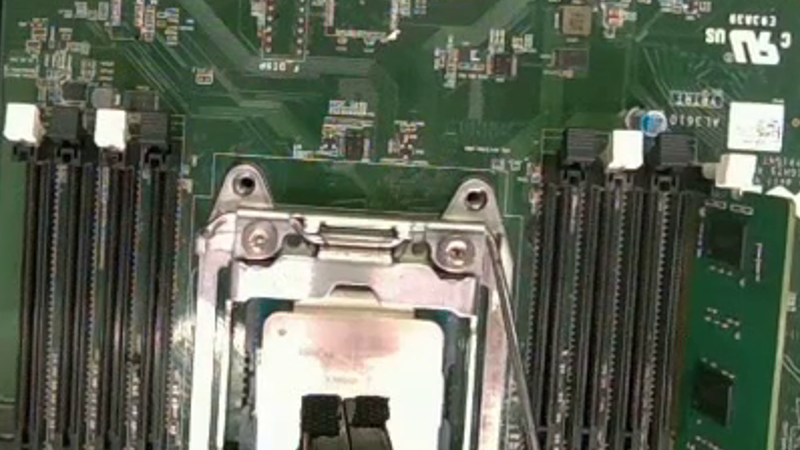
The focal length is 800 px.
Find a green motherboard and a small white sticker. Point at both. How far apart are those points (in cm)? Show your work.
Green motherboard: pixel (380, 3), depth ≈ 19.3 cm
Small white sticker: pixel (756, 125), depth ≈ 19.0 cm
Gap in the image plane ≈ 9.5 cm
Depth gap = 19.3 - 19.0 = 0.3 cm
Total distance = √(gap in the image plane² + depth gap²) = √(9.5² + 0.3²) = 9.5 cm
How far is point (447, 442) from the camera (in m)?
0.189
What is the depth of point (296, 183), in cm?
19.4
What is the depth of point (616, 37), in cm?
19.1
